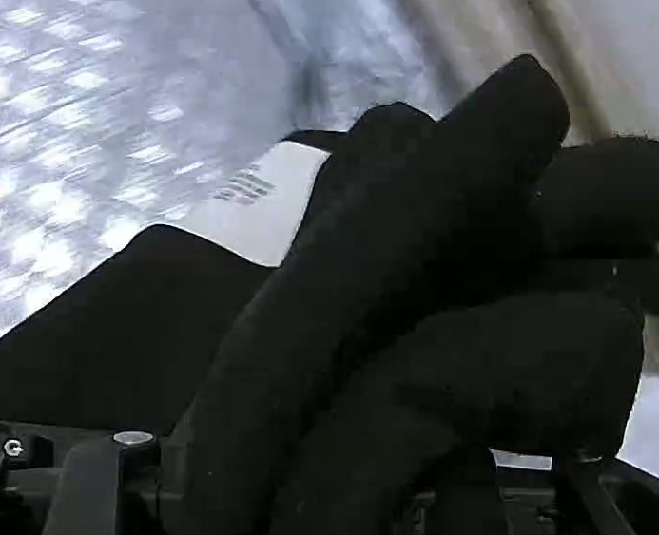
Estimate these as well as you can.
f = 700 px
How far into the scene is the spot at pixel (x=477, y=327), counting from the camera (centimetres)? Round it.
9 centimetres
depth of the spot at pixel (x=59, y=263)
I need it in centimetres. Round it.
76 centimetres
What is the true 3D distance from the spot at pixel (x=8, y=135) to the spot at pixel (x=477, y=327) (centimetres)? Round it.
81 centimetres
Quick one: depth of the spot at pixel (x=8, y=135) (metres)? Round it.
0.78 metres
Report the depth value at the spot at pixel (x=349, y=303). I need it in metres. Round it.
0.08 metres
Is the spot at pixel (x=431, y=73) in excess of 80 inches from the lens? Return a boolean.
False
